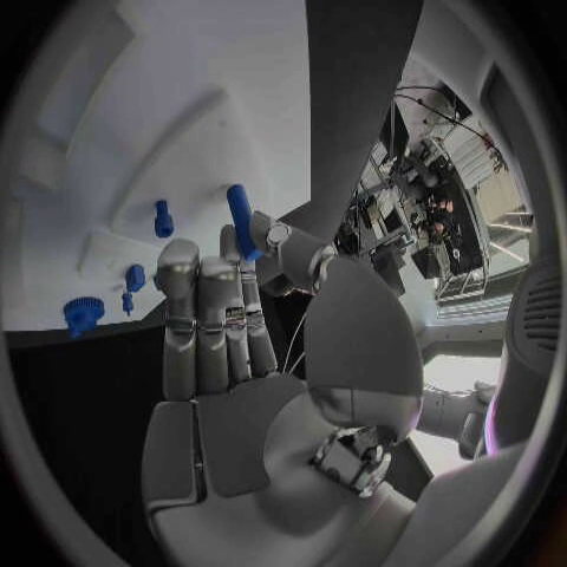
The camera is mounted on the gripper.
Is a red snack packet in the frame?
no
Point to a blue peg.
<241, 219>
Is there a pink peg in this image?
no
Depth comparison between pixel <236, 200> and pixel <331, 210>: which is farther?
pixel <331, 210>
